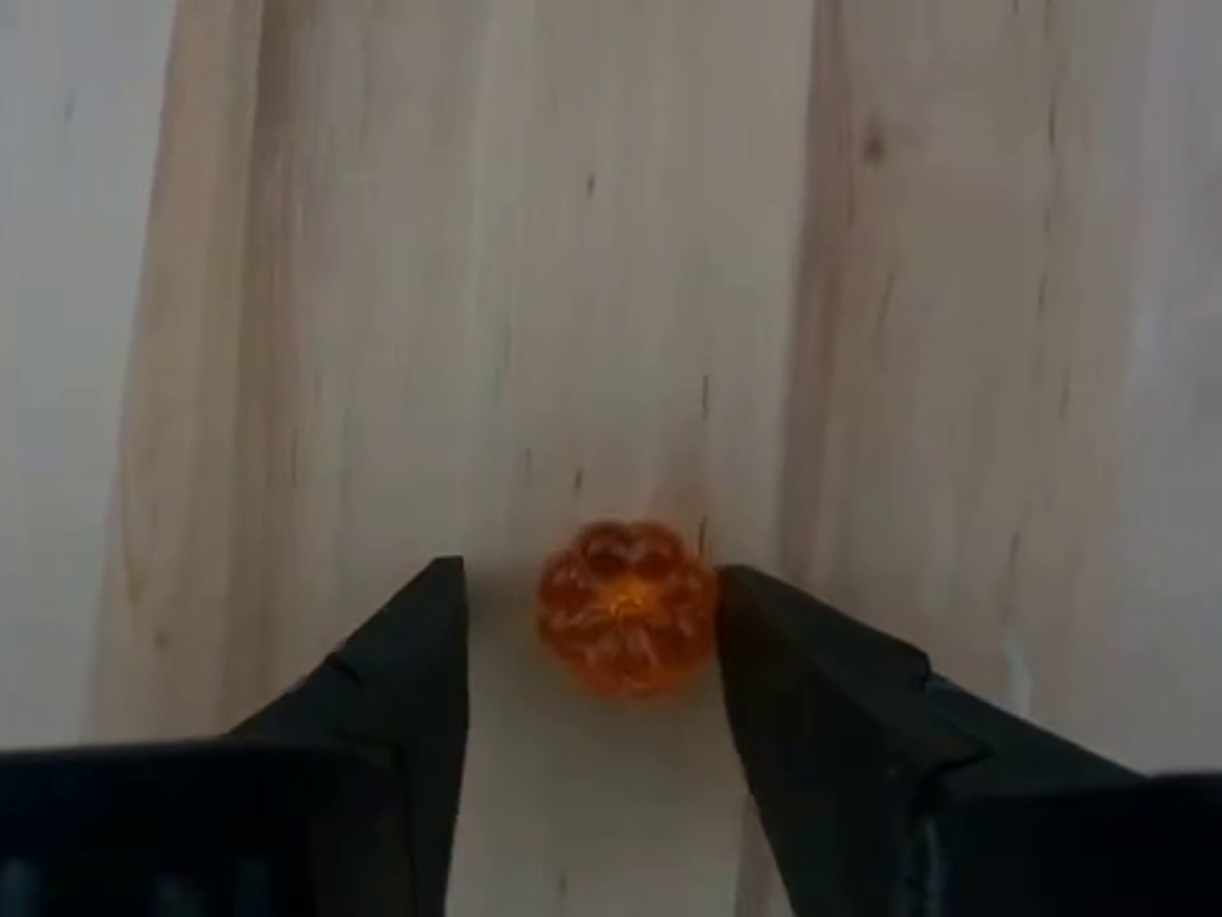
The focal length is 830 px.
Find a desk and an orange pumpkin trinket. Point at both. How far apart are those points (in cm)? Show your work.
Desk: pixel (39, 383), depth ≈ 11.9 cm
Orange pumpkin trinket: pixel (622, 607), depth ≈ 10.3 cm
Offset across the image ≈ 8.8 cm
Depth offset = 11.9 − 10.3 = 1.6 cm
Distance = √(offset across the image² + depth offset²) = √(8.8² + 1.6²) = 8.9 cm
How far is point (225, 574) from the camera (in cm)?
11.7
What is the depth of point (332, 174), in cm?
11.9
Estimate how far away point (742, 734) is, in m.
0.097
